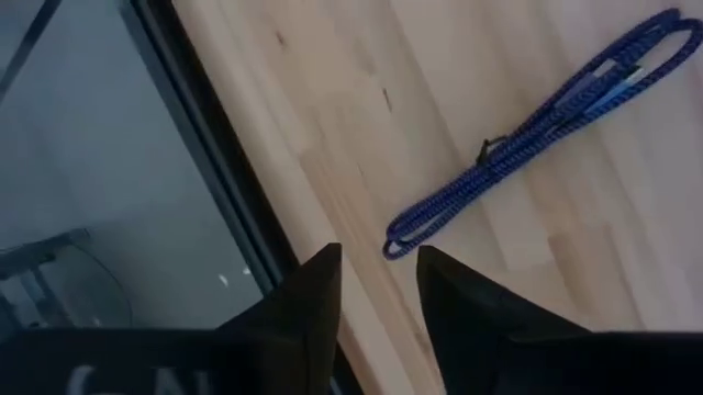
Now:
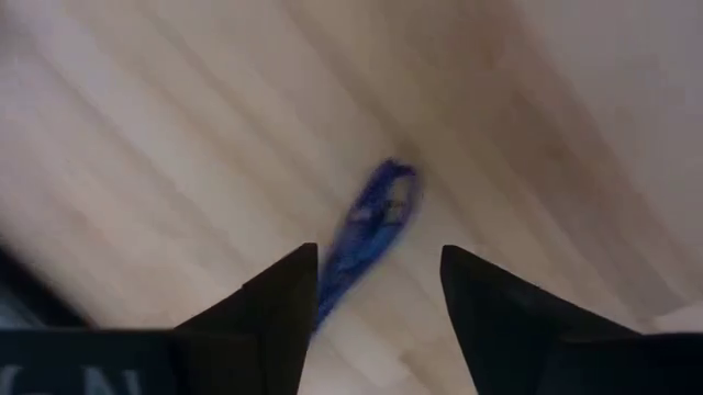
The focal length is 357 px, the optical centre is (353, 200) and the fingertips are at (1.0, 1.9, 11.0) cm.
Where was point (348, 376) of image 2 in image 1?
[491, 254]
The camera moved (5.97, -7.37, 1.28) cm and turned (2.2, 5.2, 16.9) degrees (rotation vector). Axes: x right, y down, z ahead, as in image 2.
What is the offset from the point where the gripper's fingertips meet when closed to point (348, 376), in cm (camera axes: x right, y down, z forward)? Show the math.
Same point in image 1: (491, 254)
Lens distortion: small
With the camera's turn undone = (491, 254) rotated by (-2.2, -5.2, -16.9) degrees = (467, 229)
Shift in y = 229 − 376 = -147 px
Pixels from centre = 229 − 200 = 29 px
Depth = (focal length × move down − pixels from centre × move ahead) ÷ shift = (357 × (-7.37) − 29 × 1.28) ÷ (-147) = (-2631.09 − 37.12) ÷ (-147) = -2668.21 ÷ (-147) = 18.2 cm
Right of the camera = (x − centre x) × depth ÷ focal length = (348 − 353) × 18.2 ÷ 357 = -0.3 cm
Down from the camera = (y − centre y) × depth ÷ focal length = (376 − 200) × 18.2 ÷ 357 = 9.0 cm
From the fingertips = (right, down, depth) − fingertips = (-0.3, 9.0, 18.2) − (1.0, 1.9, 11.0) = (-1.3, 7.1, 7.2) cm
Would the fingertips close on that exact spot? no
